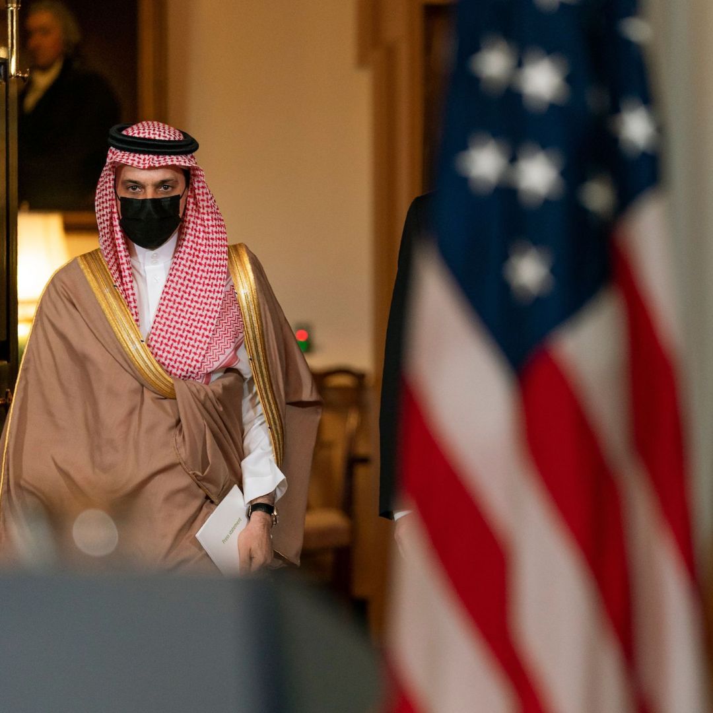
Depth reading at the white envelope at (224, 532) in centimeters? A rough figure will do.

353 centimeters

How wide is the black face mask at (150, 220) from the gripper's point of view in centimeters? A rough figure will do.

14 centimeters

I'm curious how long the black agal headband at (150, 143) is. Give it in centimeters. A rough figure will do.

20 centimeters

